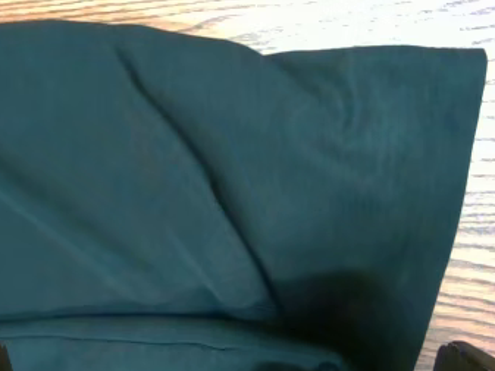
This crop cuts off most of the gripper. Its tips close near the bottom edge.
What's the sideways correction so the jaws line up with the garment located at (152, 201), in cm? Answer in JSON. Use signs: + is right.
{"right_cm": -4.3}

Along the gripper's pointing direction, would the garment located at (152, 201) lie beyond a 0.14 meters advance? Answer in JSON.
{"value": true}

